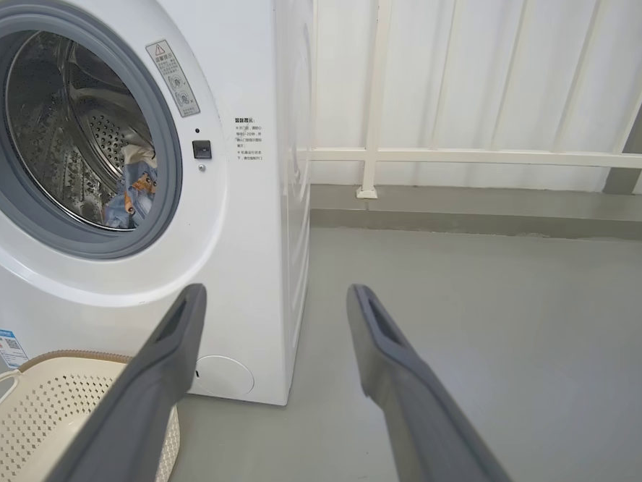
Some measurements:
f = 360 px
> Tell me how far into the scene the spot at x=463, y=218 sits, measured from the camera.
Estimated at 44.1 in.
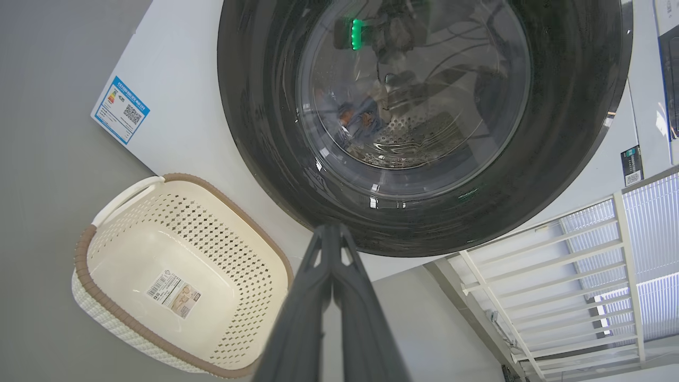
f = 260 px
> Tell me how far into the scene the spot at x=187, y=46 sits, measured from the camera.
Estimated at 12.5 in.
